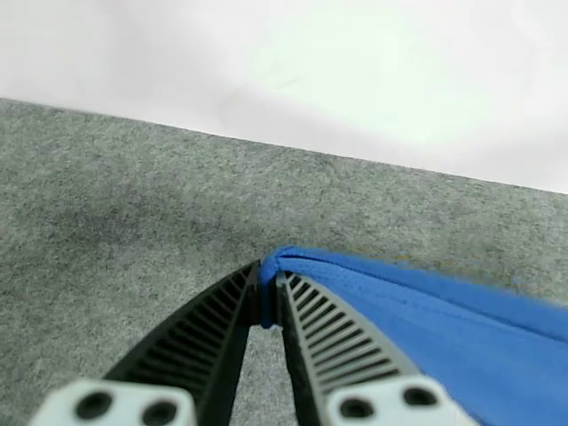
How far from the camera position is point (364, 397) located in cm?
7.3

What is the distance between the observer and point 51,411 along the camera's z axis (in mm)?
68

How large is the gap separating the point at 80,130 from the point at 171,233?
11.2 centimetres

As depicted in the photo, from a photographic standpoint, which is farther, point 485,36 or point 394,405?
point 485,36

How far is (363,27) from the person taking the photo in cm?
25.8

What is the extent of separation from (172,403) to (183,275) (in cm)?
21.4

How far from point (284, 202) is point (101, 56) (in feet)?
0.587

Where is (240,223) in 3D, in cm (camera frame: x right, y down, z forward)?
(-2.7, 1.1, 30.0)

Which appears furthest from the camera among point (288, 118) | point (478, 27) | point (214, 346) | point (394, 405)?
point (288, 118)

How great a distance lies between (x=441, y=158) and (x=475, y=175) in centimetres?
3.4

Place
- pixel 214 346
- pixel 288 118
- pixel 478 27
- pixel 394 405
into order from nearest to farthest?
pixel 394 405, pixel 214 346, pixel 478 27, pixel 288 118

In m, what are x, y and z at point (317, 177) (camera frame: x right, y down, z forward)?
(0.032, -0.025, 0.317)

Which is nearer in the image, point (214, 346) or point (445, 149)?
point (214, 346)

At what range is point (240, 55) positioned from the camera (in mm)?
289

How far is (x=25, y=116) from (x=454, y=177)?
34.1cm

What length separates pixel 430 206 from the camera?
31.3cm

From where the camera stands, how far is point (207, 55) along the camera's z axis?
29.4cm

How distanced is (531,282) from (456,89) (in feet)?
0.495

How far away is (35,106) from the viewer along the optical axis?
31.9cm

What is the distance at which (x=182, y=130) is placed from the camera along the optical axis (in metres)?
0.322

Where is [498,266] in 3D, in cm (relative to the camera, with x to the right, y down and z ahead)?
(16.3, 4.2, 29.8)

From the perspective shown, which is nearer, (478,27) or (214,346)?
(214,346)

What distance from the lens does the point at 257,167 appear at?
0.316 meters
